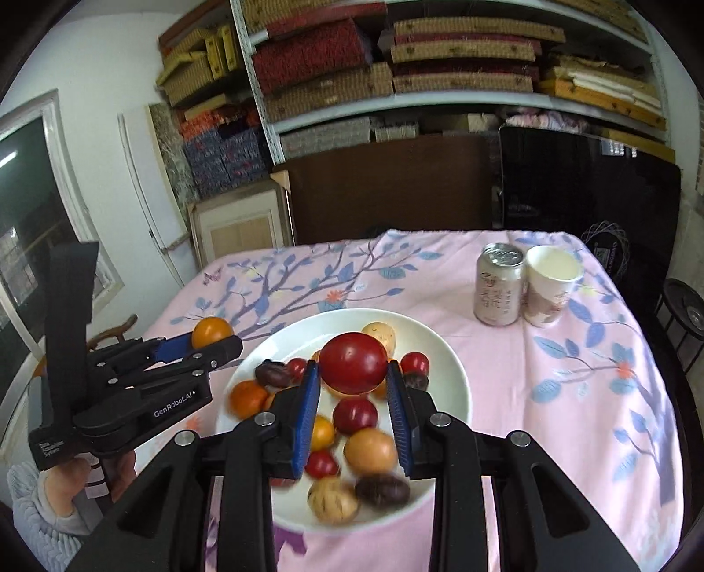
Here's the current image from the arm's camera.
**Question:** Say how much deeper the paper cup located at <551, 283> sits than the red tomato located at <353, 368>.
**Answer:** Roughly 12.3 cm

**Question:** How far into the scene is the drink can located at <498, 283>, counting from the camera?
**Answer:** Roughly 27.1 cm

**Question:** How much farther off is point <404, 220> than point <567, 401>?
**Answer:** Roughly 85.2 cm

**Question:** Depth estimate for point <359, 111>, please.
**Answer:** Roughly 86.1 cm

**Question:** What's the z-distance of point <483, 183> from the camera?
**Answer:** Roughly 87.1 cm

